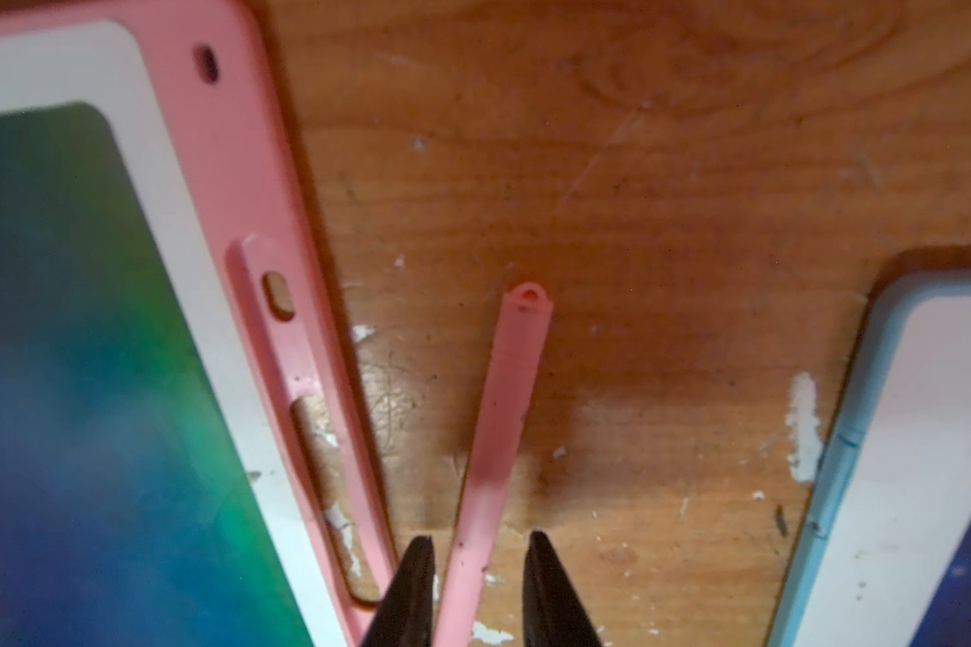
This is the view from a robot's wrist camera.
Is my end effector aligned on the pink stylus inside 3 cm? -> no
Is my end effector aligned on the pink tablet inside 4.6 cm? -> no
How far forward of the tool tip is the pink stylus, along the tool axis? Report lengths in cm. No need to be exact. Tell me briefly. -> 1 cm.
